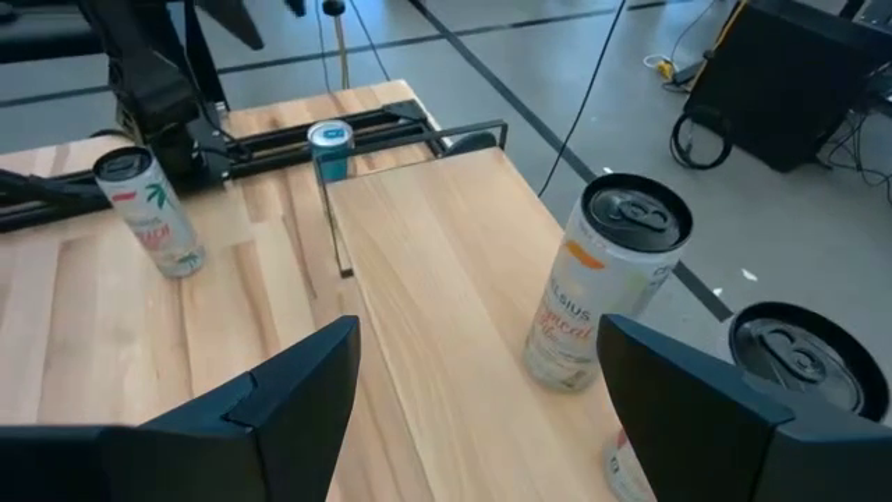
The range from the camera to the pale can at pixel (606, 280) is 22 centimetres.
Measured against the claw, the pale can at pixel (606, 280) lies right.
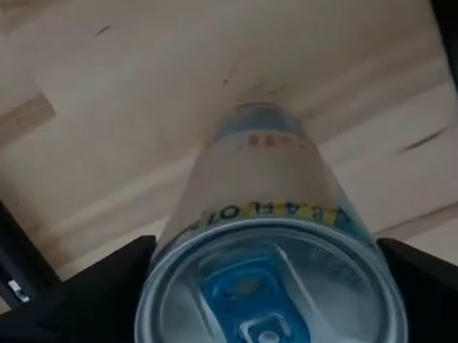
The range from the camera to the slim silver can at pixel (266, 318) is 8 centimetres.
